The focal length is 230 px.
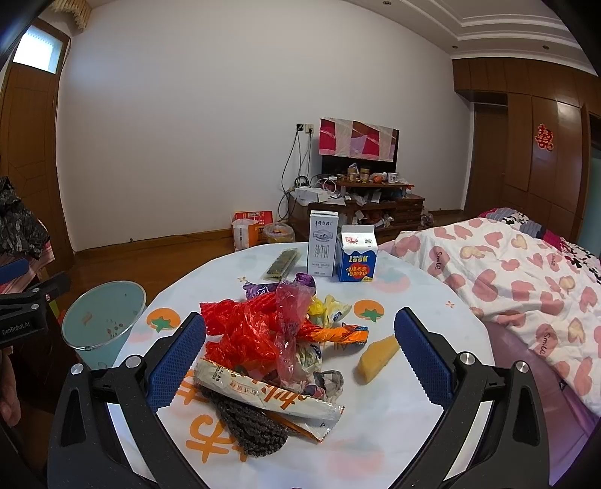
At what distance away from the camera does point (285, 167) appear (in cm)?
215.5

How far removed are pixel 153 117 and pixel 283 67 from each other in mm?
1293

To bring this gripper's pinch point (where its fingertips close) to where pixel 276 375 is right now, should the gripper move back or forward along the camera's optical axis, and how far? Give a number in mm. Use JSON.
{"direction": "forward", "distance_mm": 103}

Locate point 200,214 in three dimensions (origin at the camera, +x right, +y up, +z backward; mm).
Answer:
(-916, 298, -2055)

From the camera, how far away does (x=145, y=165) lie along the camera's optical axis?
166.7 centimetres

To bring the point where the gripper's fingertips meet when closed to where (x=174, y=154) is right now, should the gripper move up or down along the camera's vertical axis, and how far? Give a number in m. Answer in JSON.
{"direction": "up", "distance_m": 0.849}

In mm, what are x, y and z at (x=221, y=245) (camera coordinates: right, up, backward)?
(-690, 13, -2044)

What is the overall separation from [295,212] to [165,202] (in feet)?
4.057

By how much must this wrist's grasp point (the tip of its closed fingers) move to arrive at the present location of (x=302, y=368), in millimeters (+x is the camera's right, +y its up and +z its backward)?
(5, -106, -117)

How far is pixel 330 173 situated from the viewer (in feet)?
7.125

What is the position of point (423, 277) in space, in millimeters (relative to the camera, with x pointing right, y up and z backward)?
(283, -69, -462)

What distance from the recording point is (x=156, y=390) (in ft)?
0.185

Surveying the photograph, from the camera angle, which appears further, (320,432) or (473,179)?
(473,179)

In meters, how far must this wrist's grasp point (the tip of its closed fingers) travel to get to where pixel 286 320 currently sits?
0.124

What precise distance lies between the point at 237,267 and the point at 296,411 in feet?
1.205

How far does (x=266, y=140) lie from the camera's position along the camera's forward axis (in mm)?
1989

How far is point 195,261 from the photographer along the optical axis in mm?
1756

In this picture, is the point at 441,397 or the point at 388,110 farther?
the point at 388,110

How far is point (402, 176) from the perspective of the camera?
268.3 centimetres

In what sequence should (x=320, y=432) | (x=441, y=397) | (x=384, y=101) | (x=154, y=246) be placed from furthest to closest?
1. (x=384, y=101)
2. (x=154, y=246)
3. (x=320, y=432)
4. (x=441, y=397)

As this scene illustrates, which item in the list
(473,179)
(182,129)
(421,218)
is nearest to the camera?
(182,129)

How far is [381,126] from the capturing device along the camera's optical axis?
6.963 ft

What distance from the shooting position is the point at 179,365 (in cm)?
7.7

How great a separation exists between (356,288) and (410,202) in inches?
88.55

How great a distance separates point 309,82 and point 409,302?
7.441 feet

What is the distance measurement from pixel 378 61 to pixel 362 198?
175.2cm

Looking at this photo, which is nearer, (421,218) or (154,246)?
(154,246)
